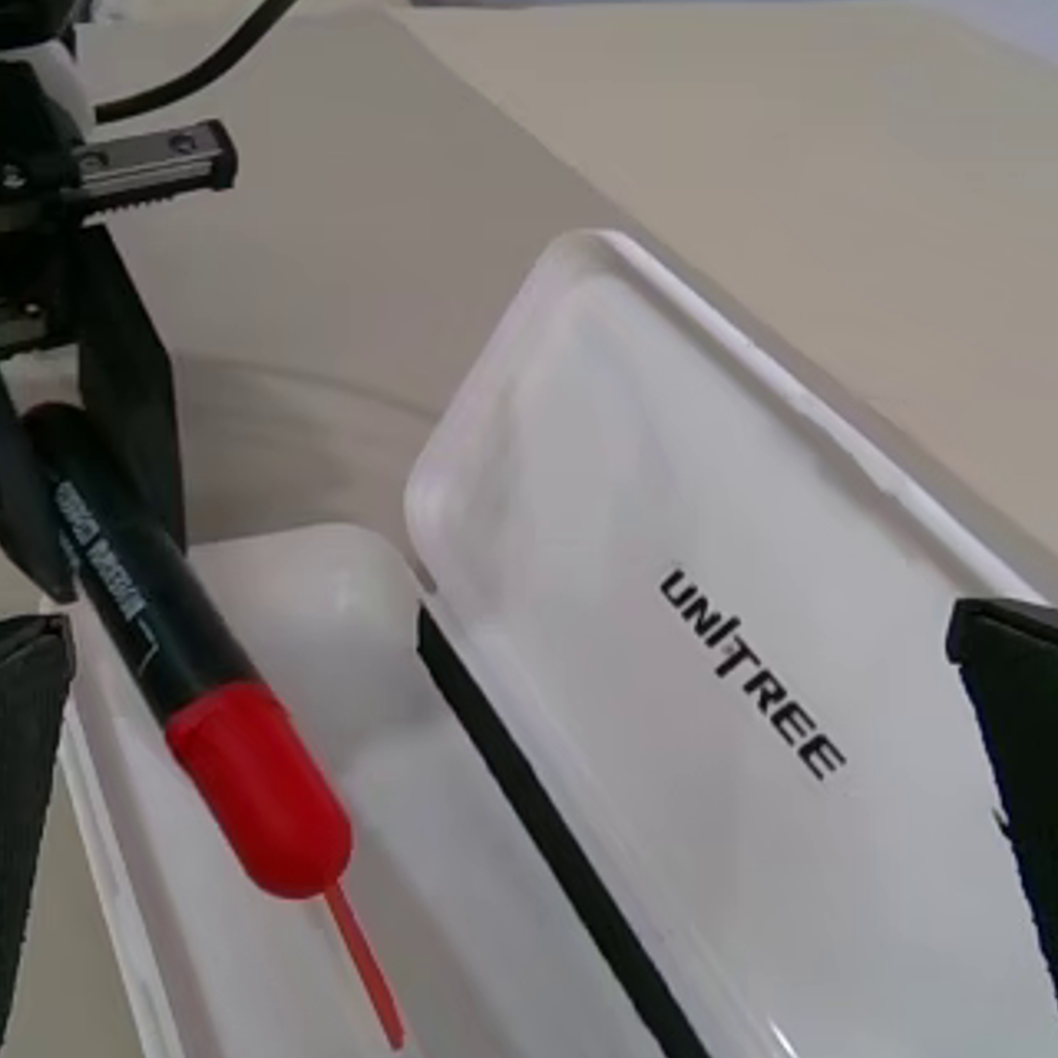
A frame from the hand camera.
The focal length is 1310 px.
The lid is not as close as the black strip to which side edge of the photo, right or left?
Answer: left
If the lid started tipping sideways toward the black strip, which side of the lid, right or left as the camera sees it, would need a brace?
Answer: left
